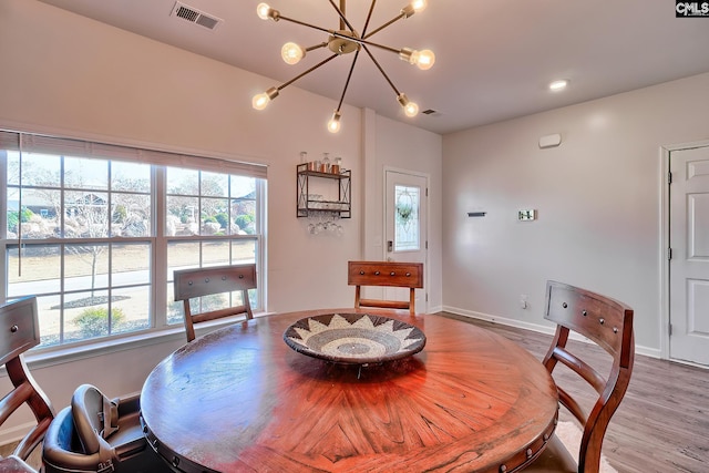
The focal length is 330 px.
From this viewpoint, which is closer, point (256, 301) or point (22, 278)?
point (22, 278)

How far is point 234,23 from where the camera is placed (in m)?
2.26

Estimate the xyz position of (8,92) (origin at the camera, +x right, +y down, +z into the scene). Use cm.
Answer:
(-206, -86, 195)

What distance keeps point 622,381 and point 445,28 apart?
234 cm

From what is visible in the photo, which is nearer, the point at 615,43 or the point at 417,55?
the point at 417,55

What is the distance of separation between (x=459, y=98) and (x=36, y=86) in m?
3.52

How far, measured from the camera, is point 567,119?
12.4 feet

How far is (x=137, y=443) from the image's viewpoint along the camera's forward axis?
93 cm

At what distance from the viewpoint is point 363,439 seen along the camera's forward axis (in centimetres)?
77

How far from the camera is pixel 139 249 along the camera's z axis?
2.48m

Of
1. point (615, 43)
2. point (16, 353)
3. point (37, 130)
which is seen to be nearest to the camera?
point (16, 353)

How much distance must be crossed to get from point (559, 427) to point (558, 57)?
279cm

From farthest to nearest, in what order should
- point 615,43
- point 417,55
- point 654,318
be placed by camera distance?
1. point 654,318
2. point 615,43
3. point 417,55

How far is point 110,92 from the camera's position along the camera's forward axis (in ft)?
7.45

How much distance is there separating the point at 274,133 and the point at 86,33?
4.68 feet

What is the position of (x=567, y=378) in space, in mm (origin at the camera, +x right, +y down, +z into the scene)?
(1815, 1207, 2789)

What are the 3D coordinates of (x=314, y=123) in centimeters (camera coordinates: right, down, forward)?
(-42, -118, 341)

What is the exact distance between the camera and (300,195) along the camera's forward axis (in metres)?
3.28

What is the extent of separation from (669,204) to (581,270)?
1.01 metres

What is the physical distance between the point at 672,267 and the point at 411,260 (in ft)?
8.68

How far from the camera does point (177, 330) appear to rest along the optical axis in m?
2.57

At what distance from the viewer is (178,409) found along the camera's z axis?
89 cm

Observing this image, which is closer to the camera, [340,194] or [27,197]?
[27,197]
